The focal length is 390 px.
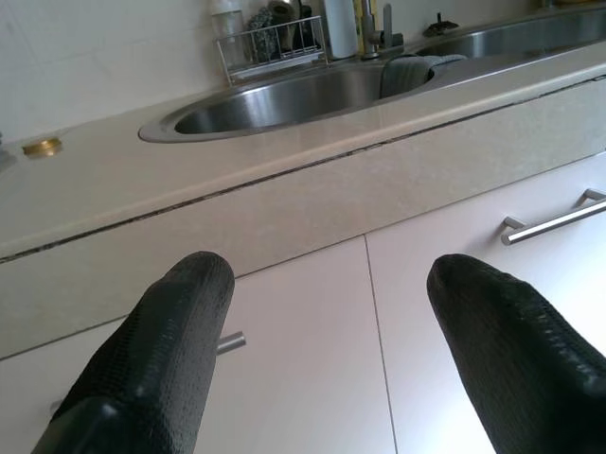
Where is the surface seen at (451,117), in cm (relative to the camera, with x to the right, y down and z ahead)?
(11.1, -8.4, 29.4)

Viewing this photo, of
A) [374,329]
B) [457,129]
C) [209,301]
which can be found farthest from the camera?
[374,329]

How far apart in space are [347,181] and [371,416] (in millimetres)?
301

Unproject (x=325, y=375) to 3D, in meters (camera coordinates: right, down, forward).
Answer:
(0.019, 0.151, 0.389)

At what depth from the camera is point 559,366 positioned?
5.8 centimetres

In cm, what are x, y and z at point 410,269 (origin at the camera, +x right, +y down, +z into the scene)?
(9.7, 4.0, 35.9)

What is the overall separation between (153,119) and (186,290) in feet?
1.86

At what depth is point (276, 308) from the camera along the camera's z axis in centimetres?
33.0

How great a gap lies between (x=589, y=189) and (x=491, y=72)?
154 millimetres

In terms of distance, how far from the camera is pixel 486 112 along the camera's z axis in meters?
0.31

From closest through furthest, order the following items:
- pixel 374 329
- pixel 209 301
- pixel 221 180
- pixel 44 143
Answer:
pixel 209 301
pixel 221 180
pixel 374 329
pixel 44 143

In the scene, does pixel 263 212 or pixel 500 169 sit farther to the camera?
pixel 500 169

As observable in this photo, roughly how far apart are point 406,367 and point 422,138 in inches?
10.22

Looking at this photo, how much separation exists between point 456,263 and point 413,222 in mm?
248

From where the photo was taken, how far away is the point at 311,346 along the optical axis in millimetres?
364

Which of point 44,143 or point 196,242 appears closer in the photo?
point 196,242

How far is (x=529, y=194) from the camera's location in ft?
1.19

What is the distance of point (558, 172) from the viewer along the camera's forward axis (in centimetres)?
36.1

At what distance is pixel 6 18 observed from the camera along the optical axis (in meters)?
0.63

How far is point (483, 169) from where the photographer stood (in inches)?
12.83

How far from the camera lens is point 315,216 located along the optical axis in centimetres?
29.4

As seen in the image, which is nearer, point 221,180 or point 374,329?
point 221,180

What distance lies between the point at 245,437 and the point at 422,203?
29.2 cm
